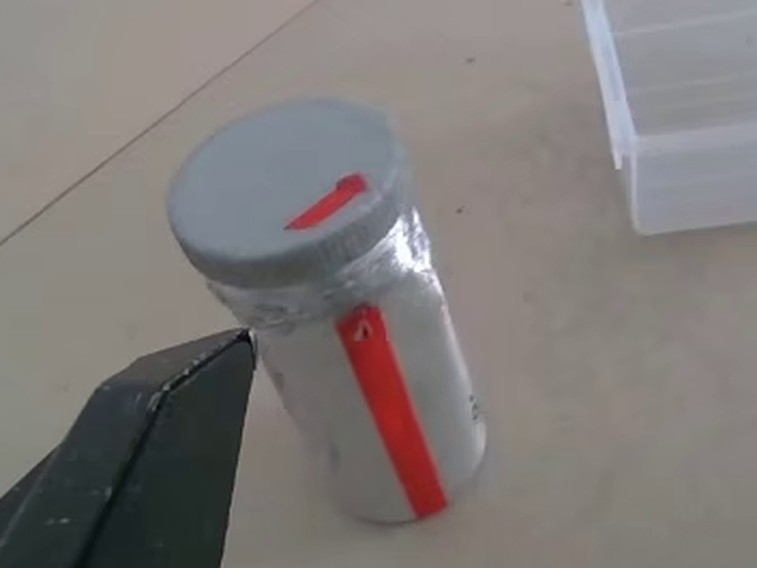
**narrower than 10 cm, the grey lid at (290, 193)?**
Yes.

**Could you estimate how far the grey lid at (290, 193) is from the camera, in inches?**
6.5

